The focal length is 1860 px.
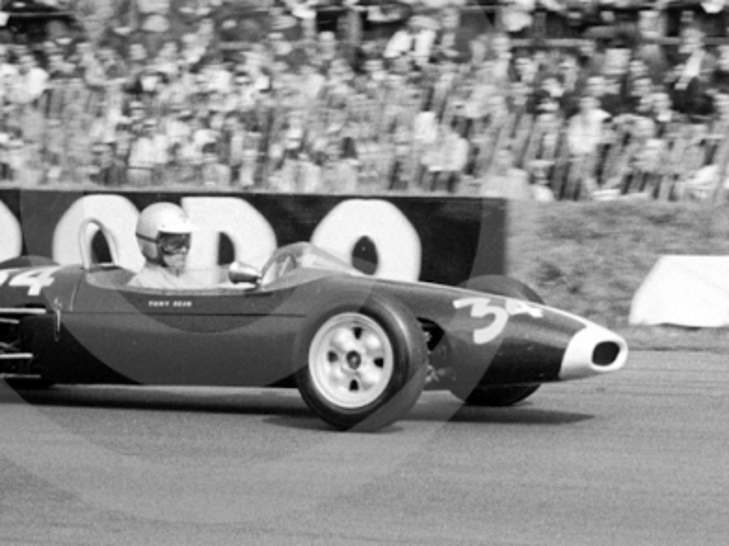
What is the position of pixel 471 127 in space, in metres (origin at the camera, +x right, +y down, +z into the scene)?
(0.81, -1.11, 14.27)

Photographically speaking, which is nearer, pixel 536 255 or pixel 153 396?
pixel 153 396

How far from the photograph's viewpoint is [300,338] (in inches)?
314

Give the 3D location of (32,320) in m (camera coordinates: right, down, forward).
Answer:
(-1.56, 0.22, 8.66)

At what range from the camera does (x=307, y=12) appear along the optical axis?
15.2 metres

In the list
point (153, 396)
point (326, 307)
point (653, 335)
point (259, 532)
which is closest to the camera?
point (259, 532)

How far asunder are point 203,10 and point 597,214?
370 centimetres

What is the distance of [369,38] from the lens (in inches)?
587

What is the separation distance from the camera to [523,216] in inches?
545

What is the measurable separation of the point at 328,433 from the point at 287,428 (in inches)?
11.1

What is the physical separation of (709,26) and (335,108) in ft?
9.91

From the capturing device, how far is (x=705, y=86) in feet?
47.6

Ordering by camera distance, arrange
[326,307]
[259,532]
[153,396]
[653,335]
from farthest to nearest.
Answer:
[653,335] → [153,396] → [326,307] → [259,532]

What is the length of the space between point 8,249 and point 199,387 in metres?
5.61

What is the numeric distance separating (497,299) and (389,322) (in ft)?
2.70

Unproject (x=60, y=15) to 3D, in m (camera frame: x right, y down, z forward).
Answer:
(-2.56, -2.17, 15.55)

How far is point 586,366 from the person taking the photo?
319 inches

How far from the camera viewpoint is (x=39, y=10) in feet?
52.0

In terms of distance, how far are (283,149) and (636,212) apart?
279 centimetres

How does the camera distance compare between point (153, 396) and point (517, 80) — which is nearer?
point (153, 396)

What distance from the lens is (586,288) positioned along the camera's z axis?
1399cm

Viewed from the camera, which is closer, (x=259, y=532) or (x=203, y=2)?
(x=259, y=532)

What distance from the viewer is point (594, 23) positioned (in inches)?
597
